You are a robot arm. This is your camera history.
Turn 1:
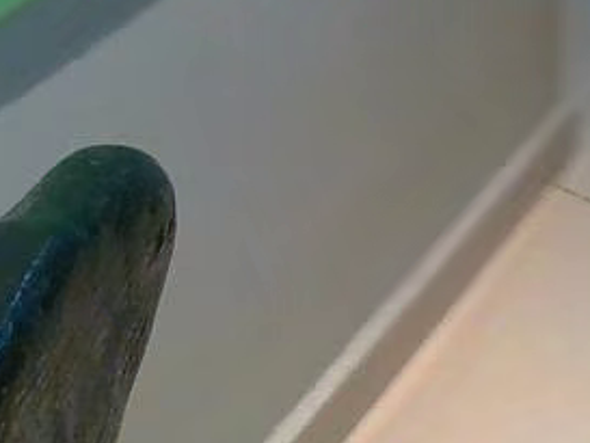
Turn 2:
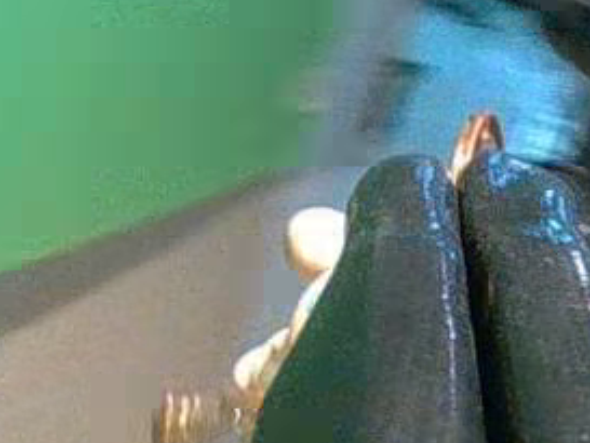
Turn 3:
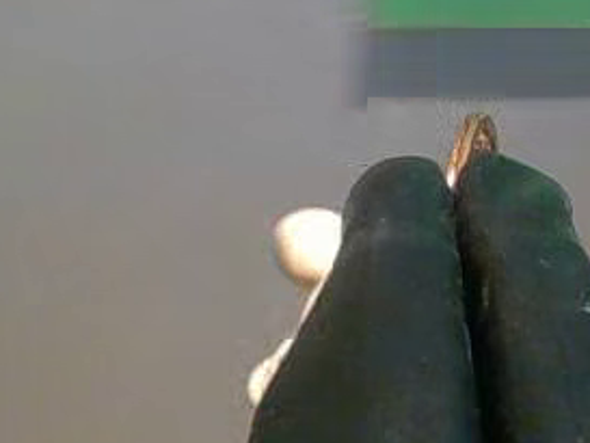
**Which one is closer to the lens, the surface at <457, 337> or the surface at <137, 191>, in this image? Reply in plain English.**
The surface at <457, 337>, I think.

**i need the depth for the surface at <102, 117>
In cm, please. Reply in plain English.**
It's roughly 49.8 cm from the lens.

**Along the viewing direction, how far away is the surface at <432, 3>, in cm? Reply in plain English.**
Somewhere near 44.9 cm.

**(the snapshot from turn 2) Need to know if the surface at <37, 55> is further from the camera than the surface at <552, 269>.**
yes

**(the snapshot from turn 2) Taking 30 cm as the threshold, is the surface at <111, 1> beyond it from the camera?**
yes

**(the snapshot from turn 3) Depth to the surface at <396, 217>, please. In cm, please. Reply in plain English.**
The depth is 8.0 cm.

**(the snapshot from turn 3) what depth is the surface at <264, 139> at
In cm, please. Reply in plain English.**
51.5 cm from the camera.

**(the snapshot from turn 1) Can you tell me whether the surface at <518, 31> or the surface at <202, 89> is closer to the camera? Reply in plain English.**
The closer one is the surface at <202, 89>.

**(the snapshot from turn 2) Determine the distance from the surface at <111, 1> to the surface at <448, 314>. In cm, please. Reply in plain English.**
It's about 48.0 cm.

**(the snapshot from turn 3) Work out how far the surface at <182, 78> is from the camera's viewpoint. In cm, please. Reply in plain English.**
48.5 cm.

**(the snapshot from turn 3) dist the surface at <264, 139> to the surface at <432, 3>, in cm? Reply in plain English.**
Approximately 12.9 cm.

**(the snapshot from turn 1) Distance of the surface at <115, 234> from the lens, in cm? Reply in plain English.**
Close to 8.7 cm.

